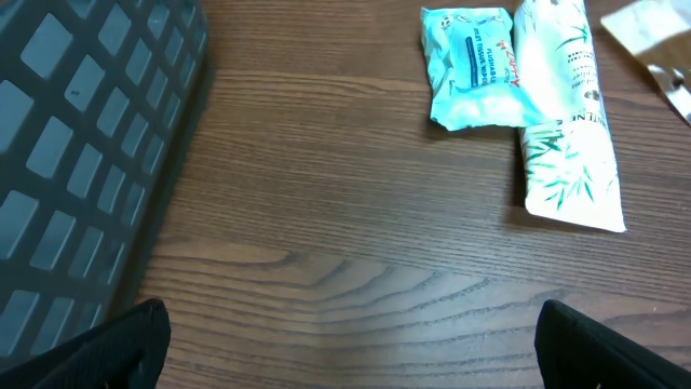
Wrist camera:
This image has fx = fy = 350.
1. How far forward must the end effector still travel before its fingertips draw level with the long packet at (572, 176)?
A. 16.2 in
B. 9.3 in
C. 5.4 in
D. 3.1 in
C
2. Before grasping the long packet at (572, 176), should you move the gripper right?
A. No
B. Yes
B
